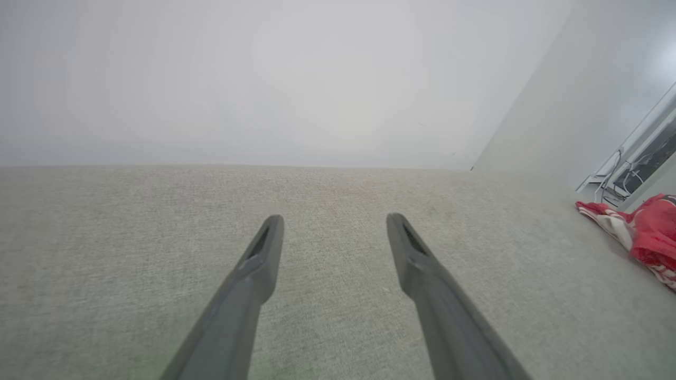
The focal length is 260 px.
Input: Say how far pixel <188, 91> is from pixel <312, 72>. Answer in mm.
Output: ~165 mm
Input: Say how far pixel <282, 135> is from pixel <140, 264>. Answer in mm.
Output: ~273 mm
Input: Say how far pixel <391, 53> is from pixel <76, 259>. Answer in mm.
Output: ~435 mm
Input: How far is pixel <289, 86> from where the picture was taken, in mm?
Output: ~369 mm
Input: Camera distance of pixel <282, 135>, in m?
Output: ~0.407 m
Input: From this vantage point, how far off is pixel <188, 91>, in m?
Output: ~0.321 m
